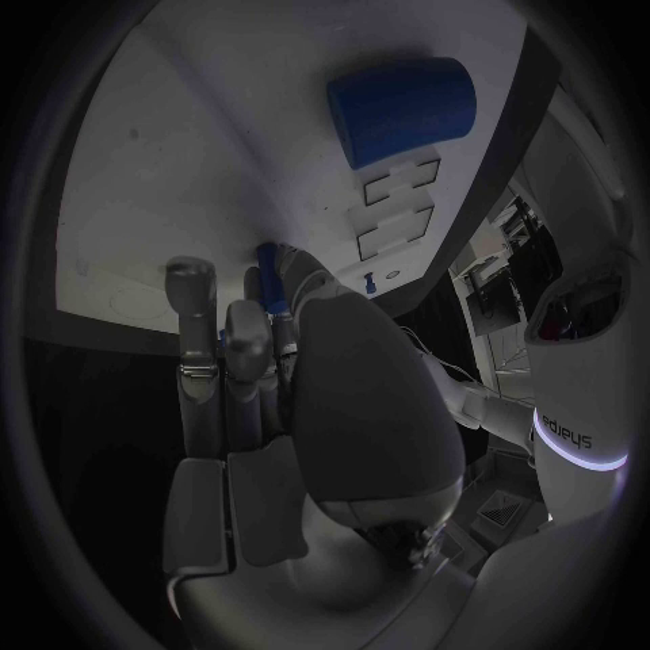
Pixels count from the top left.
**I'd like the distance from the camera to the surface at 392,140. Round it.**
5 cm

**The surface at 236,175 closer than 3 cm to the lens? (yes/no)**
No

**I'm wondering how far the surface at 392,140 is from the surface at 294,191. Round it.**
7 cm

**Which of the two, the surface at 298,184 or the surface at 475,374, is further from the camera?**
The surface at 475,374

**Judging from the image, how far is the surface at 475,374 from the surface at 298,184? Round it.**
159 cm

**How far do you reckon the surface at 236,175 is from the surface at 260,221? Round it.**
3 cm

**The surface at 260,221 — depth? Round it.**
10 cm

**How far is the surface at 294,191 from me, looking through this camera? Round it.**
10 cm

